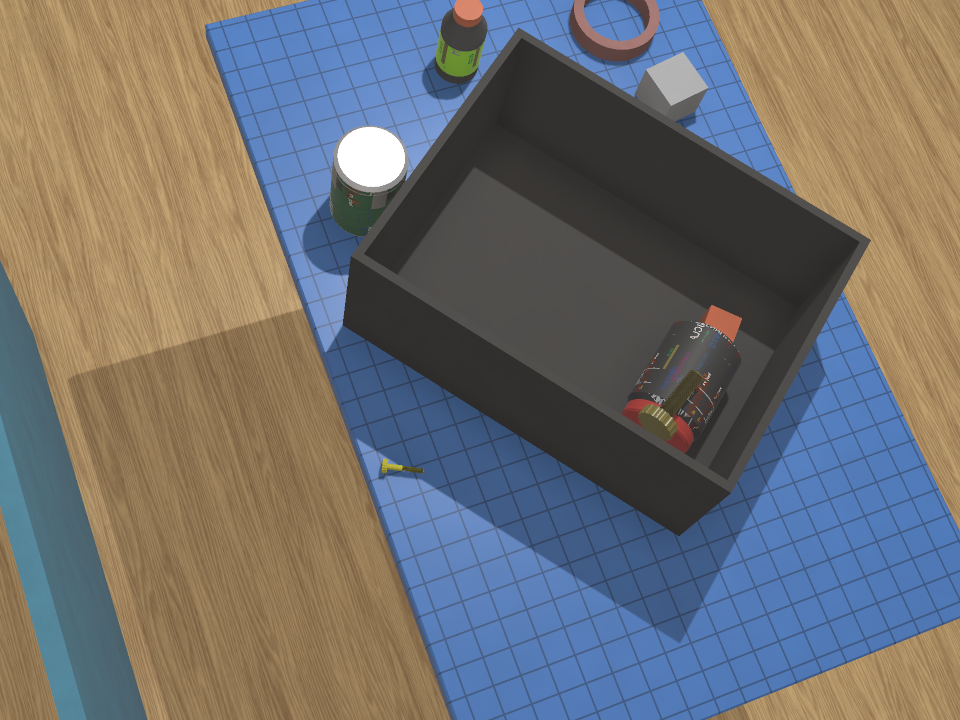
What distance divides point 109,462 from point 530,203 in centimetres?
89.0

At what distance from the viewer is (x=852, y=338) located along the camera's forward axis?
1475 mm

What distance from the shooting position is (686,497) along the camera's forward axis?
4.192ft

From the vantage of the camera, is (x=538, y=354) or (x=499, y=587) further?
(x=538, y=354)

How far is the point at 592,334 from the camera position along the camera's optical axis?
1431mm

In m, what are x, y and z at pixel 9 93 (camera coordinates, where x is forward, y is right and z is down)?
(2.229, -0.763, -0.432)

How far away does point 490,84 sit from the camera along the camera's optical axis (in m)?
1.338

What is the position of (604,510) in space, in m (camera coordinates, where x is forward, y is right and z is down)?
(1.370, 0.124, 0.150)

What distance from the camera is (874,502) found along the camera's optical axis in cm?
141.3

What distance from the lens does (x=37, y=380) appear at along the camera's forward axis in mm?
1838

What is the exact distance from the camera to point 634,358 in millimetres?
1428

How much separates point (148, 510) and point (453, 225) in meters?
0.821

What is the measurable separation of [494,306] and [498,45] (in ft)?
1.044

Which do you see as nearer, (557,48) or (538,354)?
(538,354)

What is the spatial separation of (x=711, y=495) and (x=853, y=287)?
1182 mm

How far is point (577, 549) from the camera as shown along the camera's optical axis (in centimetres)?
135.2

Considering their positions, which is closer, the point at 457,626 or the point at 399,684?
the point at 457,626

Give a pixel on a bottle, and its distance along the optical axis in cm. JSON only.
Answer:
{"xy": [461, 42], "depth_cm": 144.4}

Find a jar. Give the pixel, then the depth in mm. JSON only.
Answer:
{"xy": [673, 368], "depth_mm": 1346}
